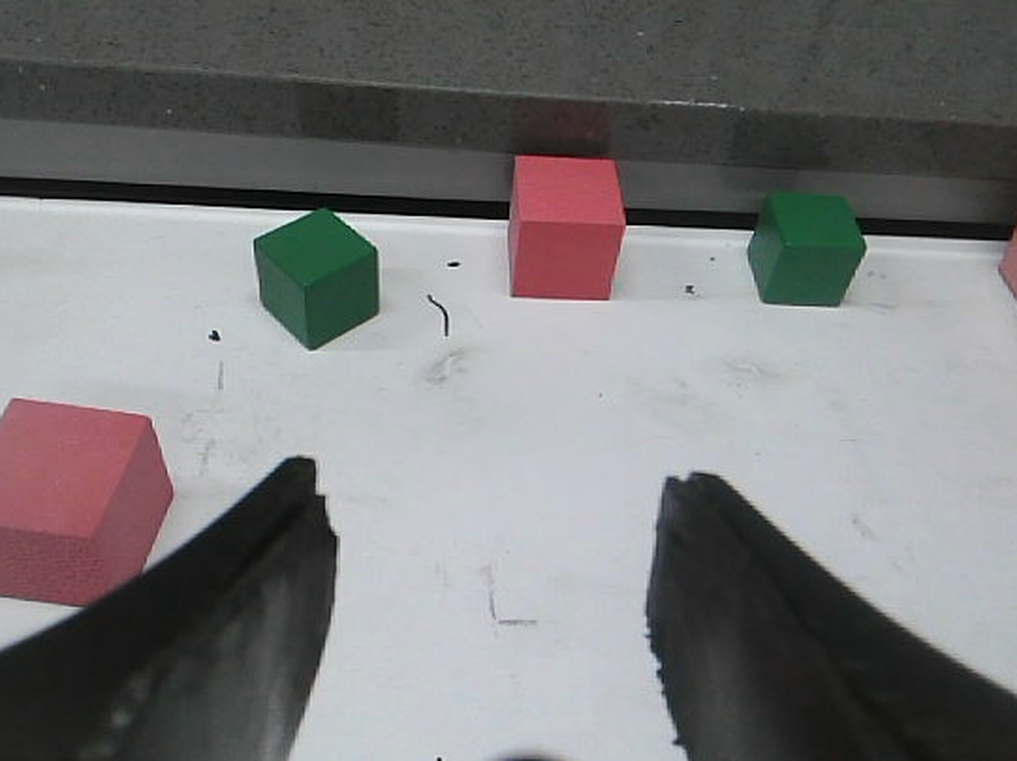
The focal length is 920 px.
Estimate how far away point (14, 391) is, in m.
0.465
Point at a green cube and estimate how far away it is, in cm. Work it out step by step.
Pixel: (318, 271)
Edge pixels: (292, 222), (346, 330)
Apparent size = √((346 − 292)² + (330 − 222)²) = 121 px
True size ≈ 6.5 cm
Depth = focal length × true size ÷ apparent size = 920 × 6.5 ÷ 121 = 49.4 cm
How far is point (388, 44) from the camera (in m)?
0.552
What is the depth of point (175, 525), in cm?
42.1
